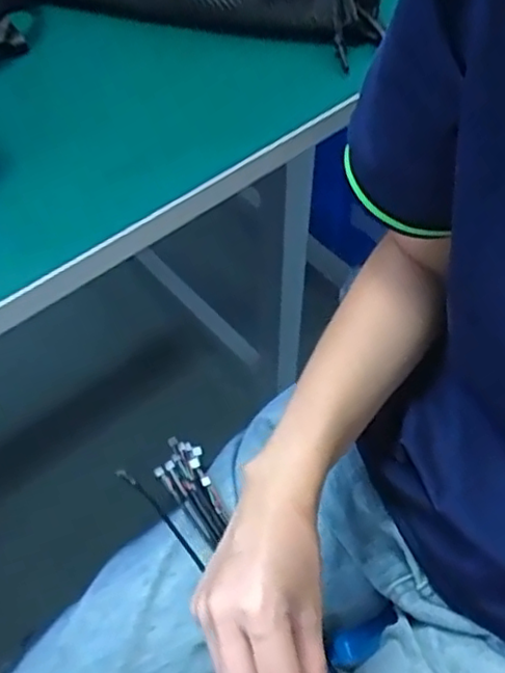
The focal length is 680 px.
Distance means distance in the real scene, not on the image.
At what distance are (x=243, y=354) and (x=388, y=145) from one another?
66.0 centimetres

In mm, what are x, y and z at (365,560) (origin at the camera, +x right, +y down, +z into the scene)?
(81, 161, 481)

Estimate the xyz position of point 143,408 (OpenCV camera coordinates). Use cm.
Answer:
(-16.6, 11.2, 104.9)

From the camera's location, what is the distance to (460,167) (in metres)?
0.31

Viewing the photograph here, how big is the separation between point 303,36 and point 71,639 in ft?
1.51

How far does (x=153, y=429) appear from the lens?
1060 millimetres

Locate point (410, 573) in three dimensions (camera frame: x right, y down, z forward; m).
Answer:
(0.113, 0.169, 0.474)

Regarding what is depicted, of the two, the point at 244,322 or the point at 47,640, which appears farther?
the point at 244,322

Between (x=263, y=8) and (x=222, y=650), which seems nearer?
(x=222, y=650)

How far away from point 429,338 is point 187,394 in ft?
2.22

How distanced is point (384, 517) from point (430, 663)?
3.89 inches

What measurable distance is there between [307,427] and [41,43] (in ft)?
1.09

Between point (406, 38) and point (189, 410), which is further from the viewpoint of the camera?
point (189, 410)

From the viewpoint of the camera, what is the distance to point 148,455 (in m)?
1.06

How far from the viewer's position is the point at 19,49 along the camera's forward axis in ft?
1.63

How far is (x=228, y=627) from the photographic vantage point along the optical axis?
31.5 centimetres

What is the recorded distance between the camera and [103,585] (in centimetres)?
51.0

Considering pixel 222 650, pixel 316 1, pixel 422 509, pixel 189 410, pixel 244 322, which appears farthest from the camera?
pixel 189 410

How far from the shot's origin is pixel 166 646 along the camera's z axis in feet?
1.58

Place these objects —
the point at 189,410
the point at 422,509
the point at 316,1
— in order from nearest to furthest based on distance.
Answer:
the point at 422,509 < the point at 316,1 < the point at 189,410

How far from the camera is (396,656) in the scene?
1.531 feet

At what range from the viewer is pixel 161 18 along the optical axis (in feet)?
1.65

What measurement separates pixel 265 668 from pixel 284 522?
2.82 inches
